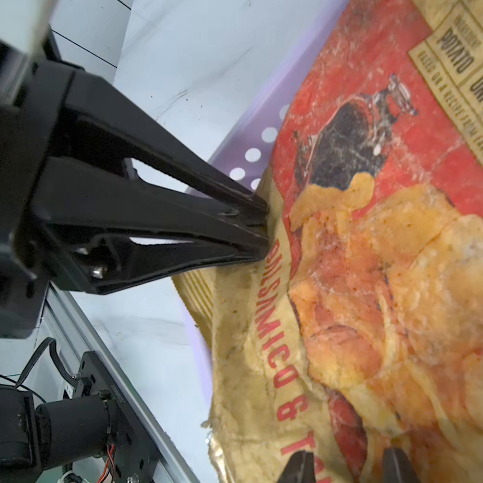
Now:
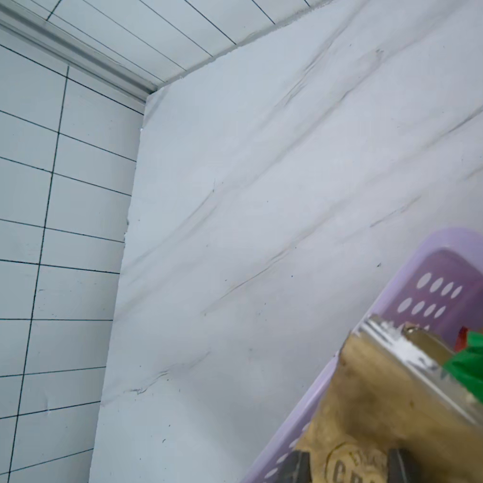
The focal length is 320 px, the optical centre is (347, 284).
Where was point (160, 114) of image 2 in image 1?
out of view
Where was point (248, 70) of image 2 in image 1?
out of view
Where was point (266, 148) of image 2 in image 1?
out of view
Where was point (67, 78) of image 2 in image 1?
out of view
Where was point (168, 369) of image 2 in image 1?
[187, 89]
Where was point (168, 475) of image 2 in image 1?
hidden
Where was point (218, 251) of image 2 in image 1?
out of view
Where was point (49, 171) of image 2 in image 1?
out of view
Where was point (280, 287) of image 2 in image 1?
out of view
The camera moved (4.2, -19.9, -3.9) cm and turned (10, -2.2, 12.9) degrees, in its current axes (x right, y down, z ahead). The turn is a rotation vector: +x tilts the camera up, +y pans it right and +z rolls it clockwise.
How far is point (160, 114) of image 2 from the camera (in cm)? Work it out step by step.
Match in image 1: out of view, so can't triangulate
Depth ≈ 51.9 cm
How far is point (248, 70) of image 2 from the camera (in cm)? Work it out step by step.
Match in image 1: out of view, so can't triangulate
Depth ≈ 37.9 cm
